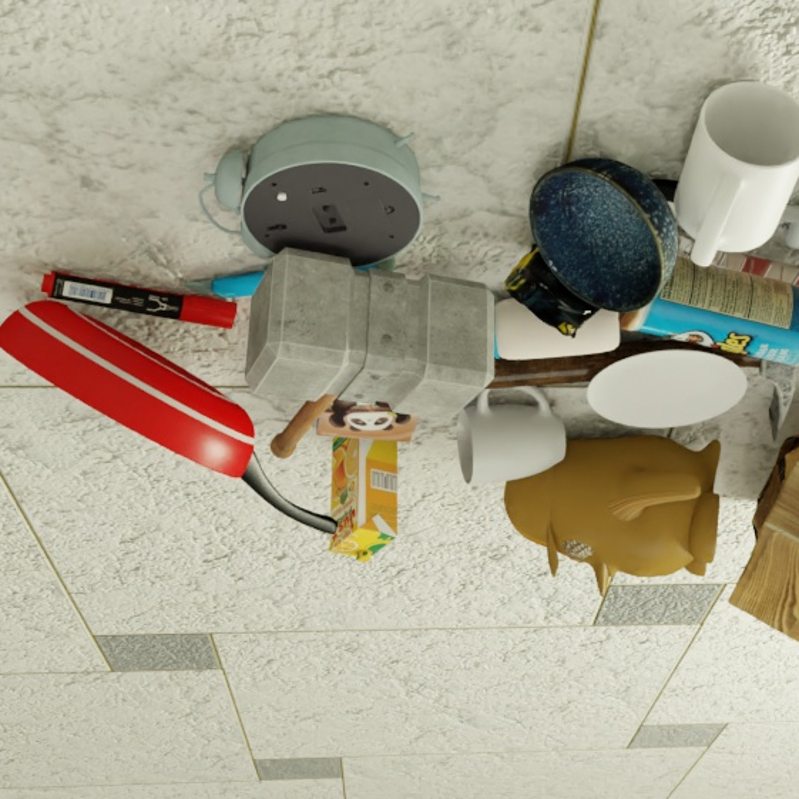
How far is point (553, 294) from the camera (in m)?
0.96
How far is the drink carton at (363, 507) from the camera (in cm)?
120.7
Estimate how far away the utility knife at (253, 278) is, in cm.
100.4
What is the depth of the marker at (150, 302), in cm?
101.3
